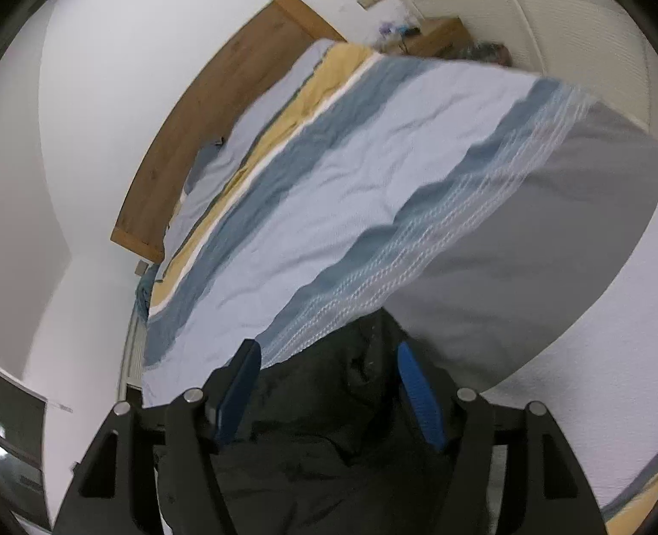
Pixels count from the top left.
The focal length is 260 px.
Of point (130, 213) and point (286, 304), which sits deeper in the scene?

point (130, 213)

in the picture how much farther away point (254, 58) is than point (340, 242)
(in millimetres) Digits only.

532

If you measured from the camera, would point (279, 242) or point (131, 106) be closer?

point (279, 242)

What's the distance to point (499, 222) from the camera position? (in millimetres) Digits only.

232

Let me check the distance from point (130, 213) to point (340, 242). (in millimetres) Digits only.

1603

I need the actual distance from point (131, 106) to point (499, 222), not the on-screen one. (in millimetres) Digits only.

1630

